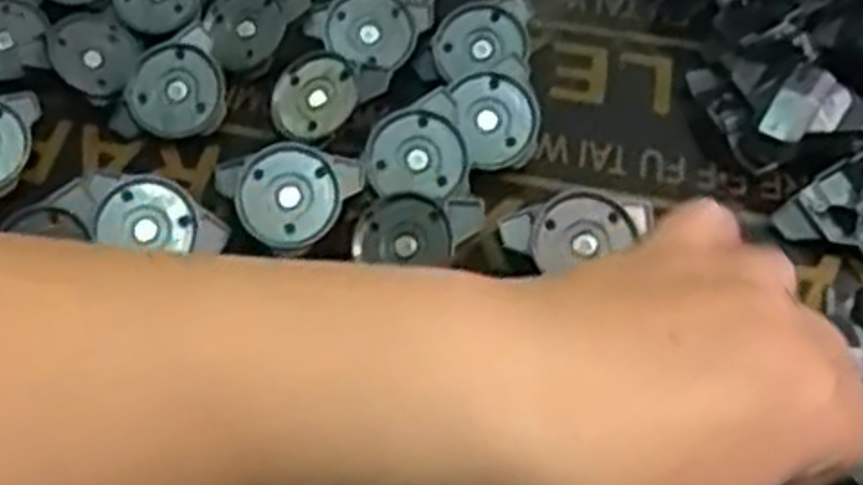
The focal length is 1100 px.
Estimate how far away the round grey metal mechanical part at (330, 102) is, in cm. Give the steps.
Endpoints: (294, 140), (381, 68)
Actual size ~ 5.1 cm
Size in the image = sqrt((381 - 294)**2 + (140 - 68)**2) = 113 px
Depth = focal length * actual size / size in the image = 1100 * 5.1 / 113 = 49.6 cm
